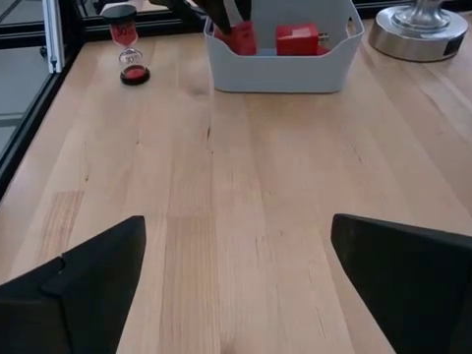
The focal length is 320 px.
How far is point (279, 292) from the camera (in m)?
0.257
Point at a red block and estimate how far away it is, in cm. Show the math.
Location: (296, 37)
Edge pixels: (276, 39), (318, 39)
Apparent size = 318 - 276 = 42 px
Real size ~ 5.3 cm
Depth = focal length * real size / apparent size = 320 * 5.3 / 42 = 40.4 cm
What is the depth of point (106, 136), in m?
0.407
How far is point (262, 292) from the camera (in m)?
0.258
